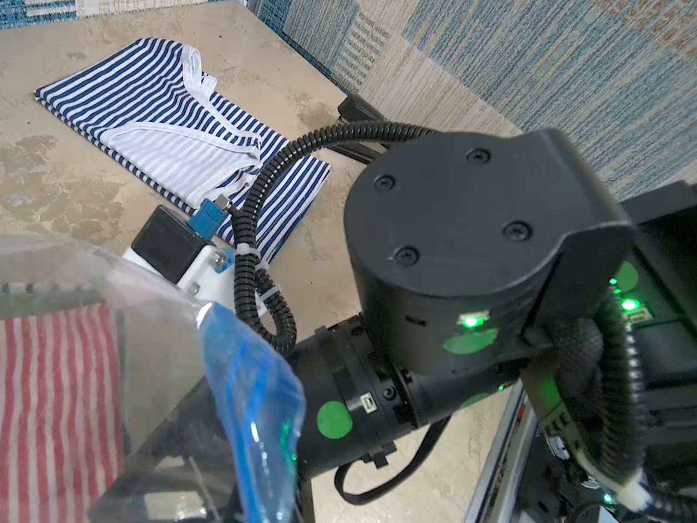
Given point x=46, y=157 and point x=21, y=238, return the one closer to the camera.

Point x=21, y=238 is closer.

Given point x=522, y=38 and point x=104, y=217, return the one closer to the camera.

Point x=104, y=217 is closer.

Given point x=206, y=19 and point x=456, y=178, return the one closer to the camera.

Point x=456, y=178 is closer.

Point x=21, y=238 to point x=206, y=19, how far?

I'd say 49.3 cm.

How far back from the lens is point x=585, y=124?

Point x=585, y=124 sits about 58.5 cm away.

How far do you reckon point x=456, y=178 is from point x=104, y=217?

About 32.0 cm.

